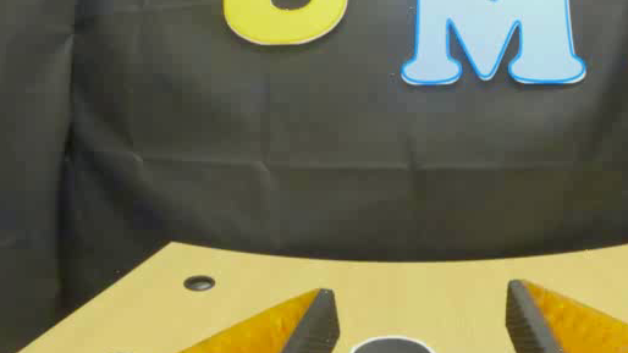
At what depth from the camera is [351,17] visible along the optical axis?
680mm

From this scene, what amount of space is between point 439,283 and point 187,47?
742 millimetres

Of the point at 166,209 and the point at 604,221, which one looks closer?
the point at 604,221

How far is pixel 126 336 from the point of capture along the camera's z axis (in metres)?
0.548

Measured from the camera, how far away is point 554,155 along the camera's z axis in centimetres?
64.8

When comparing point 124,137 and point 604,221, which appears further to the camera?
point 124,137

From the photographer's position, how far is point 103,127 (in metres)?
0.910

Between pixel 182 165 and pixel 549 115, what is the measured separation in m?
0.784

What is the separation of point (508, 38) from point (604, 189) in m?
0.405

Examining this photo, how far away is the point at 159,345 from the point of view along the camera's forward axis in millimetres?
538

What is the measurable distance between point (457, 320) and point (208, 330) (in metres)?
0.396

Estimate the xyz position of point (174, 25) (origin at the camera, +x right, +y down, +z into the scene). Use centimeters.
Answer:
(-33.1, -35.9, 77.8)

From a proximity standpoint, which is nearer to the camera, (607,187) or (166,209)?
(607,187)

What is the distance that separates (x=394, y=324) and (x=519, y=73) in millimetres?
543

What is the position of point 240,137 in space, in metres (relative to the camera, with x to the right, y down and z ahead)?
(-0.156, -0.087, 0.806)

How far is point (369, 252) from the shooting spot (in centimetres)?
80.1

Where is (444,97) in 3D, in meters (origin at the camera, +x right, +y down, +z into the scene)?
(0.239, -0.165, 0.678)

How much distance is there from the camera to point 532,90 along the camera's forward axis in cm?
62.7

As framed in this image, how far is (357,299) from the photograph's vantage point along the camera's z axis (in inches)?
25.88

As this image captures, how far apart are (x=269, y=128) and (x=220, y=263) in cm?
34.1

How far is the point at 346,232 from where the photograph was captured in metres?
0.801
